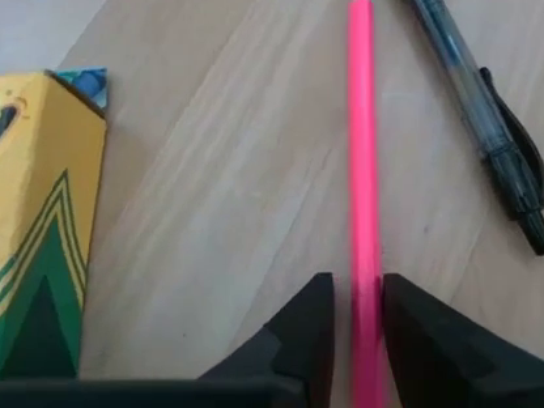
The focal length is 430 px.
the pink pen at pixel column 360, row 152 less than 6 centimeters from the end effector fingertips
yes
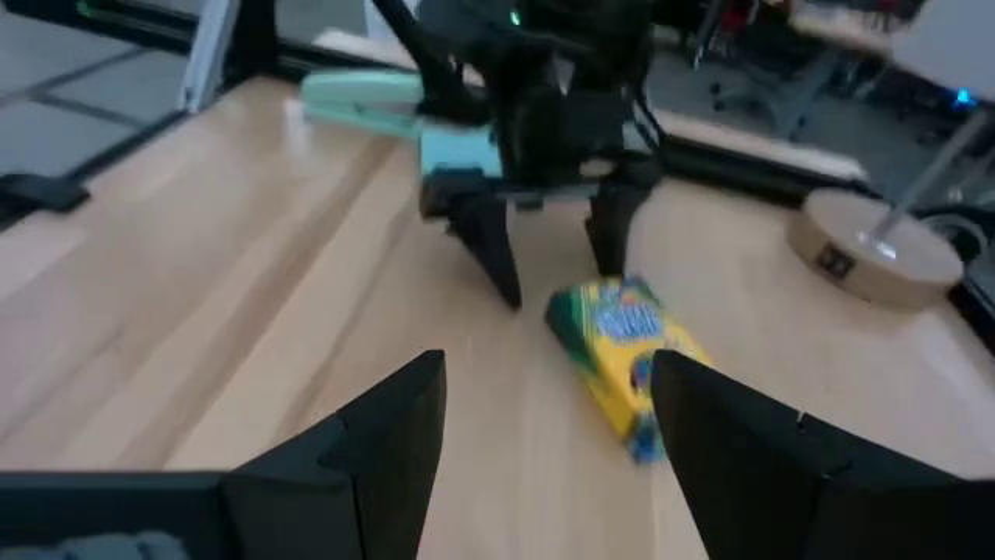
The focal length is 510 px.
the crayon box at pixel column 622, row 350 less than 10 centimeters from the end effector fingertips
no
